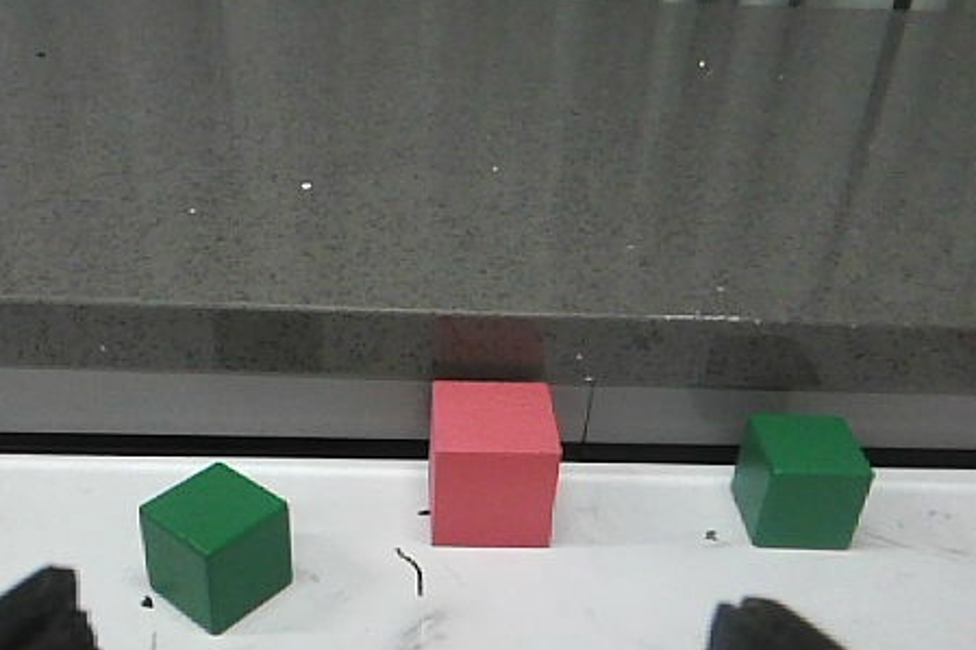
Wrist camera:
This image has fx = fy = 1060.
Input: Judging by the image, how wide do you think the pink cube at 496,448 is?
Output: about 5.9 centimeters
